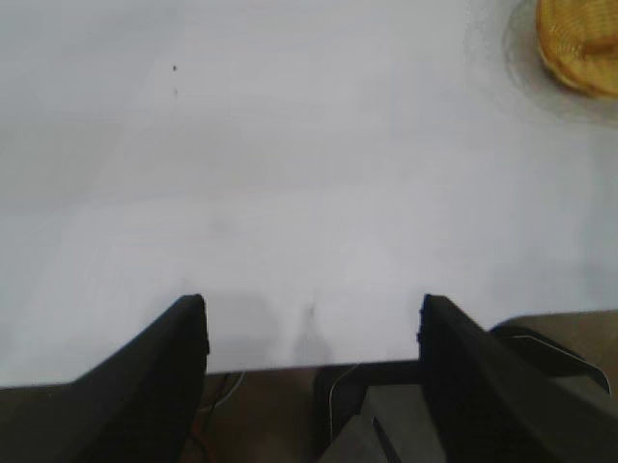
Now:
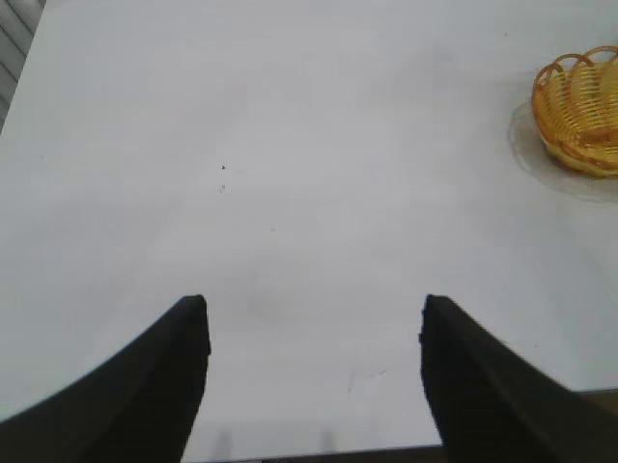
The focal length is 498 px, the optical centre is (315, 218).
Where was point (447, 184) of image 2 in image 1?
[429, 99]
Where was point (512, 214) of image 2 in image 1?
[493, 137]
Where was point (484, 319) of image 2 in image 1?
[450, 252]
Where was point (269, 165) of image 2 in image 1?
[230, 67]
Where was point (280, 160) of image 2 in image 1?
[242, 61]
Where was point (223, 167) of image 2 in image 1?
[174, 67]
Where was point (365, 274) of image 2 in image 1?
[333, 202]
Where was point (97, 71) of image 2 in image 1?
out of view
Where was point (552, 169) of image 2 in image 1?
[545, 83]
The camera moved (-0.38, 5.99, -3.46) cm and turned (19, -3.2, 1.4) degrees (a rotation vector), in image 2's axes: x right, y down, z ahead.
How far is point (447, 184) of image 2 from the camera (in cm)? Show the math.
Same point in image 1: (429, 99)
Lens distortion: small
Without the rotation = (429, 99) rotated by (-19, 3.2, -1.4) degrees = (455, 263)
Disparity in y = 263 - 184 = 79 px
Pixels from centre = 263 - 218 = 45 px
Depth = (focal length * move down - pixels from centre * move ahead) / disparity = (498 * 5.99 - 45 * (-3.46)) / 79 = (2983.02 - (-155.7)) / 79 = 3138.72 / 79 = 39.7 cm
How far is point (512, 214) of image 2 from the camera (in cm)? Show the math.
Same point in image 1: (493, 137)
Lens distortion: small
Without the rotation = (493, 137) rotated by (-19, 3.2, -1.4) degrees = (525, 299)
Disparity in y = 299 - 214 = 85 px
Pixels from centre = 299 - 218 = 81 px
Depth = (focal length * move down - pixels from centre * move ahead) / disparity = (498 * 5.99 - 81 * (-3.46)) / 85 = (2983.02 - (-280.26)) / 85 = 3263.28 / 85 = 38.4 cm
